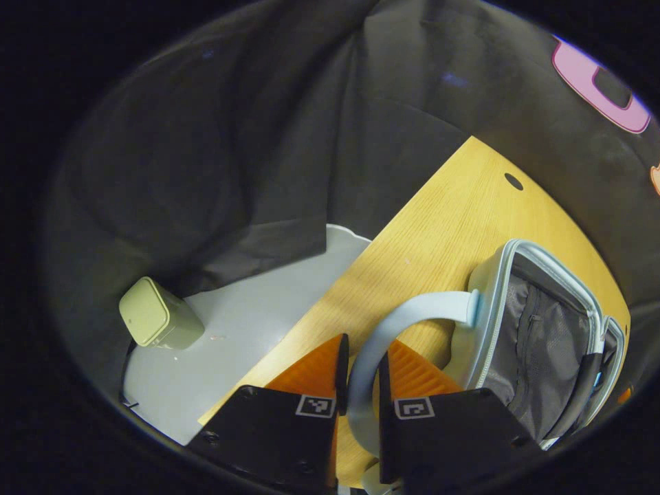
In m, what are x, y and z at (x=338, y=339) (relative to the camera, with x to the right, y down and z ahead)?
(0.003, 0.065, 0.126)

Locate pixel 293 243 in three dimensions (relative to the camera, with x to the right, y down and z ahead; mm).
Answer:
(-124, -15, 746)

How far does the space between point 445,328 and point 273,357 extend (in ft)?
0.429

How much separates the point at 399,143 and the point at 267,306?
71.0 cm

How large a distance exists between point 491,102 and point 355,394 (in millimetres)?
602

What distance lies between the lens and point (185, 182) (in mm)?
353

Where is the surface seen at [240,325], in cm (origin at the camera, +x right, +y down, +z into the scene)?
(-31.4, 29.2, 66.2)

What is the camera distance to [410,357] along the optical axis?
0.327ft

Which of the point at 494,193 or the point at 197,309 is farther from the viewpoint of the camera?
the point at 197,309

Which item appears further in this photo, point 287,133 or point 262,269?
point 262,269

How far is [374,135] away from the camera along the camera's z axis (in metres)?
0.535

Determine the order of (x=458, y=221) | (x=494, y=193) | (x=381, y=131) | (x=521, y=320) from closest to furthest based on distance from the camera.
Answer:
(x=521, y=320) < (x=458, y=221) < (x=494, y=193) < (x=381, y=131)

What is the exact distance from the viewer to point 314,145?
52.1 centimetres

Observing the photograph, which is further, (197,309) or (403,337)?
(197,309)

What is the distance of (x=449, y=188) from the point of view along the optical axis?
0.824ft

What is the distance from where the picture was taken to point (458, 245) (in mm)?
201

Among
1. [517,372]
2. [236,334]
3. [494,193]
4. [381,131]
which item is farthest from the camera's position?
[236,334]

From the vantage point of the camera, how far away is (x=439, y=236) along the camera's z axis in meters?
0.203

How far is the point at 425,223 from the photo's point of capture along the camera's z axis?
0.687 ft

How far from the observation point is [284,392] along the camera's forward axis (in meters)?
0.067

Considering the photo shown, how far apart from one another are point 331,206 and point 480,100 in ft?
2.055

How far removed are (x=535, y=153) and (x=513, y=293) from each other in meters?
0.461

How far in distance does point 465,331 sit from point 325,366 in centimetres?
9.5
